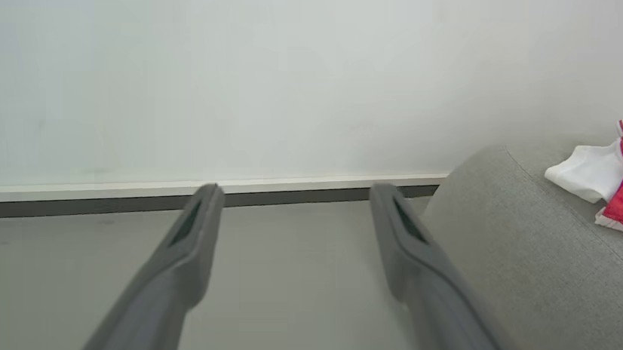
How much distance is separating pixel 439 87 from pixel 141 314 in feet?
2.475

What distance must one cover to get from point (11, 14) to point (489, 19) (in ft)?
2.445

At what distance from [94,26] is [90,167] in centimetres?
25.0

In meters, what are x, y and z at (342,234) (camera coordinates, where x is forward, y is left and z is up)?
(0.789, -0.065, -0.125)

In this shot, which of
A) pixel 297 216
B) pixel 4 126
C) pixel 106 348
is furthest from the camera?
pixel 297 216

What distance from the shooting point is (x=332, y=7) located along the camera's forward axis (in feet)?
1.848

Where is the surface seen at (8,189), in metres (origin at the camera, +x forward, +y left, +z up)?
(0.578, 0.511, -0.026)

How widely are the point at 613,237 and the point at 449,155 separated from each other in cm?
48.3

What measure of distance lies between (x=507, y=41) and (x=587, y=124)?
0.453 meters

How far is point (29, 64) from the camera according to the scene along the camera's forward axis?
0.473 meters

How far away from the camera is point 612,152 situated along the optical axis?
46.4 centimetres

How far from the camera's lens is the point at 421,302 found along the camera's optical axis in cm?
7.5

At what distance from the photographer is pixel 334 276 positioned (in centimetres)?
70.1

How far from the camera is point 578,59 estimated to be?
0.808 meters

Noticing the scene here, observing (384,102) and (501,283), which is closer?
(501,283)

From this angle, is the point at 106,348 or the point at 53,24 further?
the point at 53,24

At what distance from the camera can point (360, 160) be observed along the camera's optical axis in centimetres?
80.7

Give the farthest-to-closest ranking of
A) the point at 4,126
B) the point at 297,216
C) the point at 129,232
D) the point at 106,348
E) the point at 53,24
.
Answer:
the point at 297,216
the point at 129,232
the point at 4,126
the point at 53,24
the point at 106,348

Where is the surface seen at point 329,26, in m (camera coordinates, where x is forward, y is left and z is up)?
(0.582, -0.028, 0.237)

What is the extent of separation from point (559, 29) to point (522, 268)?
53.1 centimetres

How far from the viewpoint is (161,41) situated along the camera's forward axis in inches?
20.19

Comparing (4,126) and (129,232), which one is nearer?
(4,126)

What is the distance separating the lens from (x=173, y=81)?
22.02 inches
